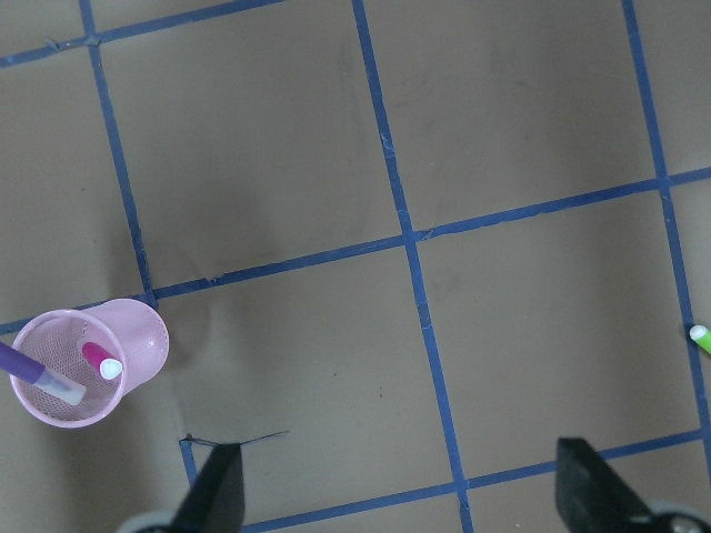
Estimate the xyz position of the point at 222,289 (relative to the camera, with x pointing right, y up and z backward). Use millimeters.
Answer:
(-126, -21, -483)

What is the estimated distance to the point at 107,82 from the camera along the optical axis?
0.473 metres

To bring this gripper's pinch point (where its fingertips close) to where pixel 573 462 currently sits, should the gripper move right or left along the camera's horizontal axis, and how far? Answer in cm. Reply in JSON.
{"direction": "right", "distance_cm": 4.4}

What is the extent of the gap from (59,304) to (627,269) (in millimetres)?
531

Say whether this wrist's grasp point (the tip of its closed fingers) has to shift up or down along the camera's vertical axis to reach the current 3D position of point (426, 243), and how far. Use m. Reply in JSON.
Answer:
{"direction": "up", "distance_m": 0.079}

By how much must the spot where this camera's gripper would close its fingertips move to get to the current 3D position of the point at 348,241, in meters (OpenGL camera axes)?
(-0.021, 0.081, -0.319)

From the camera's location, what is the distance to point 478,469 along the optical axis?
49.0cm

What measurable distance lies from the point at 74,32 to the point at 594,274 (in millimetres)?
527

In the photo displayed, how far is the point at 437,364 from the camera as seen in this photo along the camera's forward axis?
48.5cm

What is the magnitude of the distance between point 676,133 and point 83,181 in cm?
54.6

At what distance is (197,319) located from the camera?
0.484m

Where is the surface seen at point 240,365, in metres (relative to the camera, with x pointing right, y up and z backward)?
(-0.110, -0.094, -0.487)

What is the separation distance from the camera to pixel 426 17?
46.7 cm

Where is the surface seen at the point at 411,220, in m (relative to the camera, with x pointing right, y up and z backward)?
(0.050, 0.043, -0.477)

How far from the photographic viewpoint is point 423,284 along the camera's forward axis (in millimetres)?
481

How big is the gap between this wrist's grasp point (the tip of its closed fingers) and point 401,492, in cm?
36.9

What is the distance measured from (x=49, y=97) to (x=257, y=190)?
20.9 cm

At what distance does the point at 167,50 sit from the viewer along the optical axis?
0.470m

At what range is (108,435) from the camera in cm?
49.2

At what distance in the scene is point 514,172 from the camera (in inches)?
18.66

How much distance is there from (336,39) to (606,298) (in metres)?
0.344

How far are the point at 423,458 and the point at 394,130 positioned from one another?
0.308 meters
